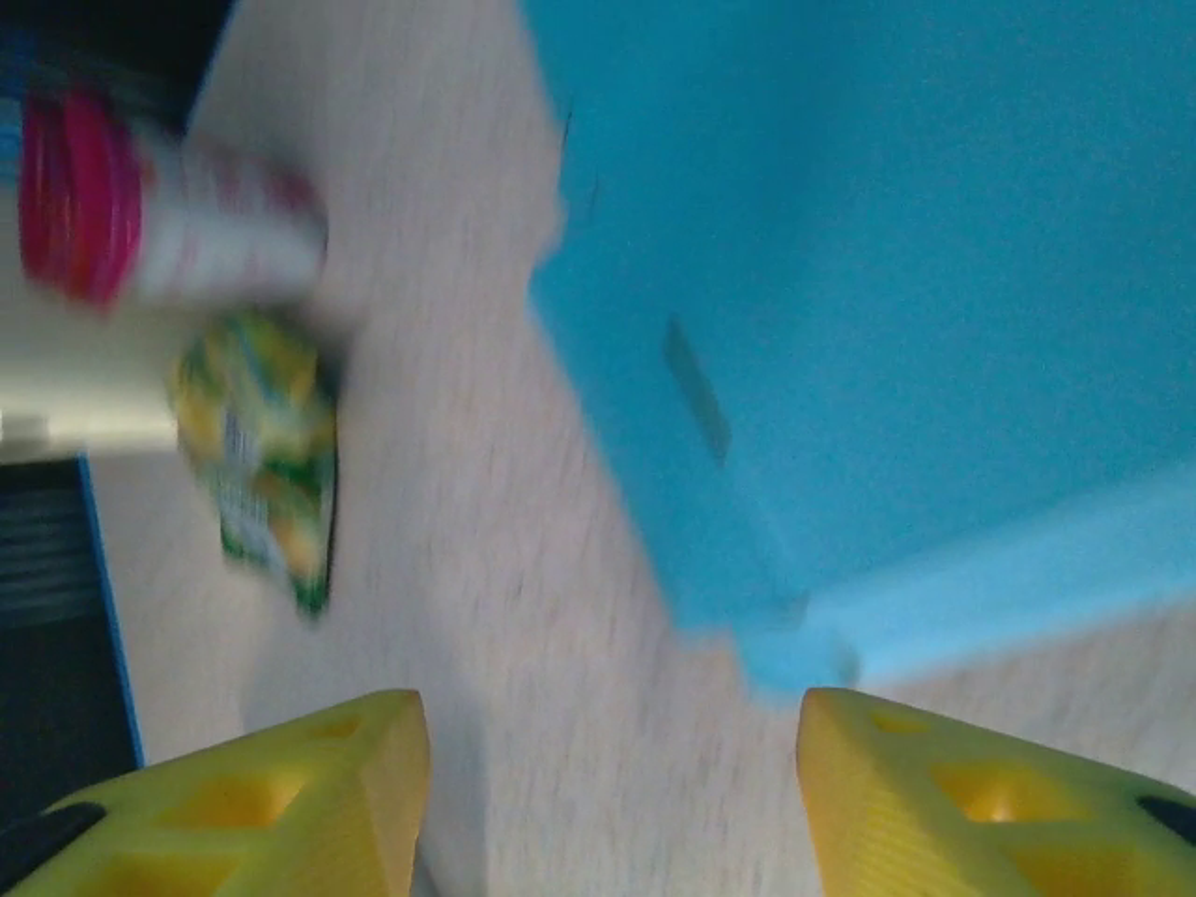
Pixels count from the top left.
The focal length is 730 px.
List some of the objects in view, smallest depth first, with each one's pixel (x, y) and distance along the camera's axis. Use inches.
1. blue box: [873, 324]; 7.3 in
2. green yellow snack bag: [256, 423]; 13.1 in

